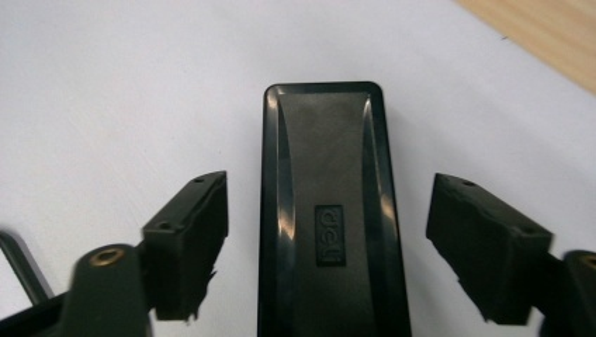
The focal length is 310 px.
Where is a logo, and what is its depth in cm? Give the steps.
Location: (328, 214)
Endpoints: (328, 205), (331, 265)
Apparent span = √((331 - 328)² + (265 - 205)²) = 60 px
Real span ≈ 2.1 cm
Depth = focal length × real span / apparent span = 310 × 2.1 / 60 = 10.8 cm
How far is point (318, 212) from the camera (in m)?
0.109
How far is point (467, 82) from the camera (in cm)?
15.6
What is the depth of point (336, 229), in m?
0.107
